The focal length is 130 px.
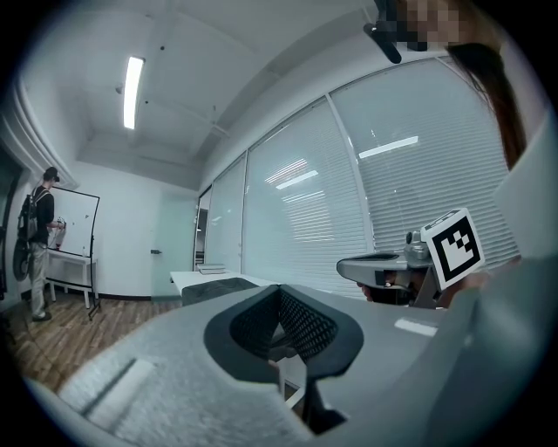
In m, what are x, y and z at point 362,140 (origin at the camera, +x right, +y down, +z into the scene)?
(0.524, -0.509, 0.662)

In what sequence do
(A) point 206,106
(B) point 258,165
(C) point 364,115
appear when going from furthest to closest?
(A) point 206,106, (B) point 258,165, (C) point 364,115

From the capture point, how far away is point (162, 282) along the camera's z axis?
2.03 meters

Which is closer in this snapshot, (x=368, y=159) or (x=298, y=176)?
(x=368, y=159)

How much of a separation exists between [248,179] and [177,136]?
8.423ft

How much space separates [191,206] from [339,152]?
3178mm

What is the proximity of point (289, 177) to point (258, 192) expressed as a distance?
385 millimetres

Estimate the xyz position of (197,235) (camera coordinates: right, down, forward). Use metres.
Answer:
(-1.829, 0.312, 2.693)

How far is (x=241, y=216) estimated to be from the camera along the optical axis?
1.40 m

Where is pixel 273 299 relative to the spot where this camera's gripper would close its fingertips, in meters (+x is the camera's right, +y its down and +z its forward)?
(-0.012, 0.009, -0.014)

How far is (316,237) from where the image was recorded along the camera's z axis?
79.7cm

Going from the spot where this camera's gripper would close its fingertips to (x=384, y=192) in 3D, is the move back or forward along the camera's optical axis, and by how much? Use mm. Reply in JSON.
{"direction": "forward", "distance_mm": 454}

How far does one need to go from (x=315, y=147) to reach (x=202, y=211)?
9.385 ft

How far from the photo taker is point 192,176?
2.87 metres

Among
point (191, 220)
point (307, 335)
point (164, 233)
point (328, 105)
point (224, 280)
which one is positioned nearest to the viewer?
point (307, 335)

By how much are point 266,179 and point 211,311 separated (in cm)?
125.1

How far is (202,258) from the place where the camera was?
266.9 cm

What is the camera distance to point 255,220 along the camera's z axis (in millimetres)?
1220

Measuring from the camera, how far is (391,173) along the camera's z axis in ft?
1.78

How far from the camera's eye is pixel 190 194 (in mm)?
2790

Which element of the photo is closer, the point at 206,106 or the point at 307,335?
the point at 307,335

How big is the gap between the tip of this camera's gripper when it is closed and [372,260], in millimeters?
138

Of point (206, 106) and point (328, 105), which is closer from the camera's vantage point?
point (328, 105)

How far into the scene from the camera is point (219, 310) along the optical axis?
0.07 meters

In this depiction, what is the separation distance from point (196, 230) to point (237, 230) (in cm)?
196.3

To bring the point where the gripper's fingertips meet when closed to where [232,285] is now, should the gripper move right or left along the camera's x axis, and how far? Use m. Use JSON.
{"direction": "left", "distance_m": 0.223}

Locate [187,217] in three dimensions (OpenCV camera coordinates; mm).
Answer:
(-2094, -84, 2661)
